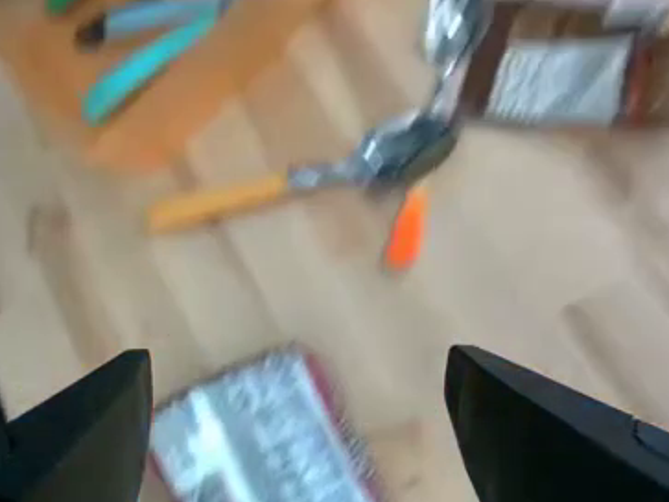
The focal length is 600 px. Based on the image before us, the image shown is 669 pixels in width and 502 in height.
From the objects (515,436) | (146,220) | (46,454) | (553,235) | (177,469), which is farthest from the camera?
(146,220)

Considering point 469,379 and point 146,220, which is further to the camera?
point 146,220

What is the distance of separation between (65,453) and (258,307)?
28.2 cm

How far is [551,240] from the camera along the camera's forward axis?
1.069ft

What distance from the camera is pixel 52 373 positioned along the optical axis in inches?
14.24

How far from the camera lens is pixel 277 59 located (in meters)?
0.380

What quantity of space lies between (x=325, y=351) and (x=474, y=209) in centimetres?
11.1

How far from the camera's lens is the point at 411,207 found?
34.0cm

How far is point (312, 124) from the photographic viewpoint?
1.200ft

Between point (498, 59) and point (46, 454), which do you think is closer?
point (46, 454)

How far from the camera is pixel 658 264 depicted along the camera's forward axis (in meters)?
0.314

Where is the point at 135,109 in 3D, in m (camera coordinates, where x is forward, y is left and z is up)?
(0.392, 0.133, 0.094)

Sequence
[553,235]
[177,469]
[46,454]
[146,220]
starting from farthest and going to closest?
[146,220]
[553,235]
[177,469]
[46,454]

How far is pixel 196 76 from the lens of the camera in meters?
0.389

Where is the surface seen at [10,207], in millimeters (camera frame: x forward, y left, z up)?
(396, 227, 31)

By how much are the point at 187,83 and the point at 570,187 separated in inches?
9.36

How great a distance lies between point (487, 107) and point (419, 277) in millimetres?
100

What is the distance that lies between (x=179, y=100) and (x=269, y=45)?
0.068 metres

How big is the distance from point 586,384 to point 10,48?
424mm

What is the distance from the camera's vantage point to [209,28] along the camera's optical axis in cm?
39.1

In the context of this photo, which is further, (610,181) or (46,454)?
(610,181)

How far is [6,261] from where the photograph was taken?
0.387m

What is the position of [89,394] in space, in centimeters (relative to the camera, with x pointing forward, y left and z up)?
(8.0, 3.5, -2.0)
